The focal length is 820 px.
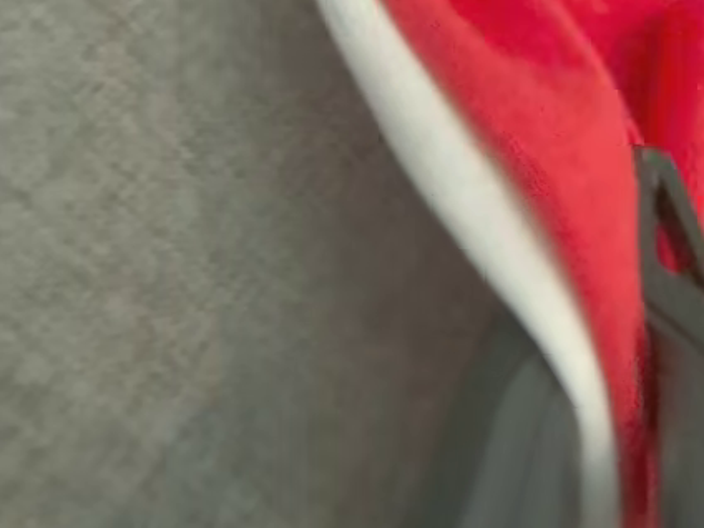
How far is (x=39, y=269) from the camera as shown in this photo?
97mm

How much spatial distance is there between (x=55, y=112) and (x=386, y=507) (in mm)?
61

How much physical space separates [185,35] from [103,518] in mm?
55

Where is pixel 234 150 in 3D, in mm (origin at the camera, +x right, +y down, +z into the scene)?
(-14, -14, 107)

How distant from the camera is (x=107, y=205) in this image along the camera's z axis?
100 millimetres

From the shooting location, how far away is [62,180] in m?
0.098

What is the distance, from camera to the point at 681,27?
0.100 m

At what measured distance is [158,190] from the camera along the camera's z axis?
102mm

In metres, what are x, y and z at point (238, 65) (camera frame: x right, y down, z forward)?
(-0.014, -0.025, 0.108)

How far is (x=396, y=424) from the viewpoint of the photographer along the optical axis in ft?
0.368

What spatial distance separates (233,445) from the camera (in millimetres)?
103

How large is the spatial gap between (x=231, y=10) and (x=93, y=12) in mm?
16

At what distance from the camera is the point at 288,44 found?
11.2 centimetres

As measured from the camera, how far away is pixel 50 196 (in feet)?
0.321

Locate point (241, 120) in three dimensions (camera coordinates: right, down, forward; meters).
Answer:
(-0.014, -0.018, 0.108)
